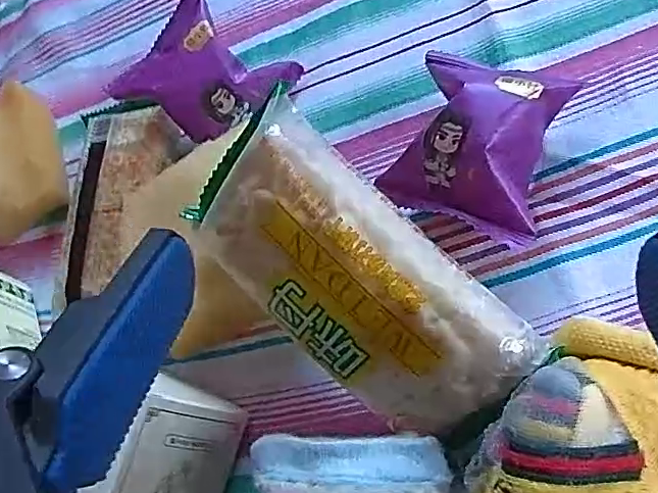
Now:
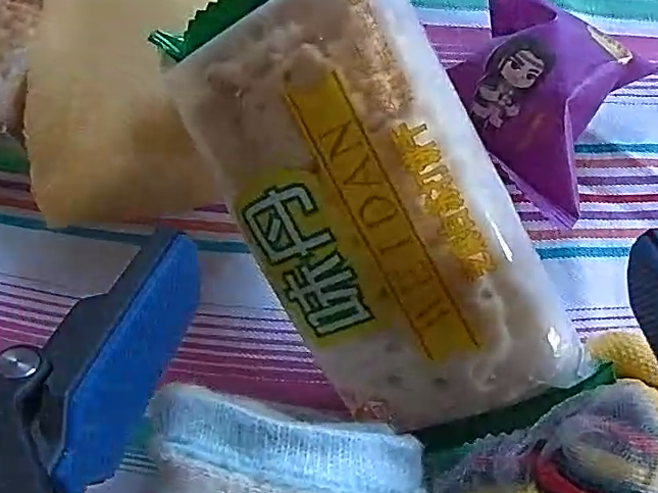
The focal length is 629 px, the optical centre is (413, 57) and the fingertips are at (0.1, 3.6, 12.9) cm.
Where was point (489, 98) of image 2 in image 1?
[432, 169]
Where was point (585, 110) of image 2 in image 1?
[517, 147]
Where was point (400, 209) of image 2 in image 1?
[350, 277]
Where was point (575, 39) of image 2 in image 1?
[486, 96]
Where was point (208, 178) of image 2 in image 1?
[246, 296]
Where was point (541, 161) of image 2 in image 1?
[490, 202]
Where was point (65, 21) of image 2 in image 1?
[136, 218]
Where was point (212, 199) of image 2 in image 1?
[259, 310]
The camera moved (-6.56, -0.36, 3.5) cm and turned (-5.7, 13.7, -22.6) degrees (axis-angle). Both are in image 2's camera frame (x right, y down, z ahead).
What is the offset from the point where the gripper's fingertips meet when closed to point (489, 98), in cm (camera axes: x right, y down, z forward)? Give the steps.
Match in image 1: (432, 169)
Lens distortion: small
With the camera's turn undone = (432, 169) rotated by (5.7, -13.7, 22.6) degrees = (251, 78)
Parallax in x = 251 - 489 = -238 px
Pixels from centre = 251 - 413 = -162 px
Depth = (focal length * move right - pixels from centre * move ahead) / parallax = (629 * (-6.56) - (-162) * 3.5) / (-238) = (-4126.24 - (-567)) / (-238) = -3559.24 / (-238) = 15.0 cm
Right of the camera = (x - centre x) * depth / focal length = (489 - 413) * 15.0 / 629 = 1.8 cm
Down from the camera = (y - centre y) * depth / focal length = (98 - 57) * 15.0 / 629 = 1.0 cm
From the fingertips = (right, down, depth) - fingertips = (1.8, 1.0, 15.0) - (0.1, 3.6, 12.9) = (1.7, -2.6, 2.1) cm
Would the fingertips close on that exact spot? no
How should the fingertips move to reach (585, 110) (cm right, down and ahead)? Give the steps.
Match in image 1: (517, 147)
Lens distortion: small
With the camera's turn undone = (517, 147) rotated by (5.7, -13.7, 22.6) degrees = (339, 88)
Parallax in x = 339 - 585 = -246 px
Pixels from centre = 339 - 413 = -74 px
Depth = (focal length * move right - pixels from centre * move ahead) / parallax = (629 * (-6.56) - (-74) * 3.5) / (-246) = (-4126.24 - (-259)) / (-246) = -3867.24 / (-246) = 15.7 cm
Right of the camera = (x - centre x) * depth / focal length = (585 - 413) * 15.7 / 629 = 4.3 cm
Down from the camera = (y - centre y) * depth / focal length = (110 - 57) * 15.7 / 629 = 1.3 cm
From the fingertips = (right, down, depth) - fingertips = (4.3, 1.3, 15.7) - (0.1, 3.6, 12.9) = (4.2, -2.3, 2.8) cm
Would the fingertips close on that exact spot? no
